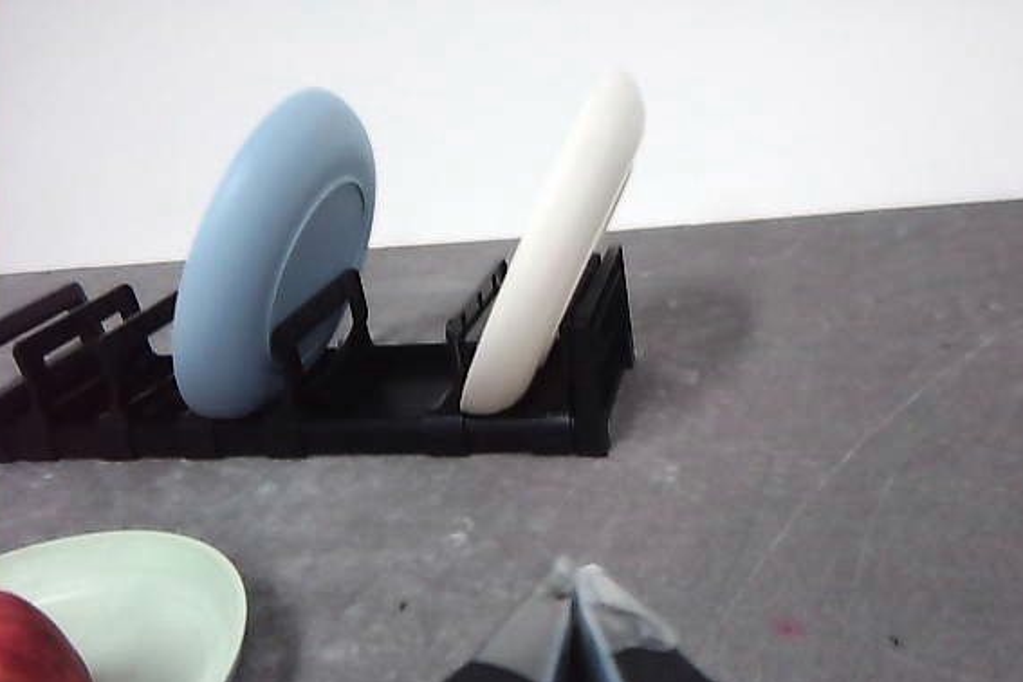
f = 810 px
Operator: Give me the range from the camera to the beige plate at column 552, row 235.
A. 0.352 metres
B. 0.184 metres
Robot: A
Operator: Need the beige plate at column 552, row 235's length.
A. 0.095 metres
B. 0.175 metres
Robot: B
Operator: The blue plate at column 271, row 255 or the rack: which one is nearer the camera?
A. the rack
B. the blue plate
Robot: B
